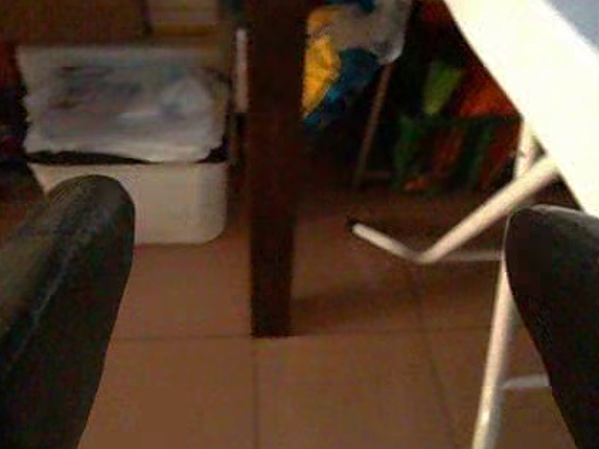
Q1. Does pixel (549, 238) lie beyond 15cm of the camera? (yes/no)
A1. no

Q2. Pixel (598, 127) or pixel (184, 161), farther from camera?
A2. pixel (184, 161)

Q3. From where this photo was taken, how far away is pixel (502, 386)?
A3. ~74.3cm

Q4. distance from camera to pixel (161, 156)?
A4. ~89.6cm

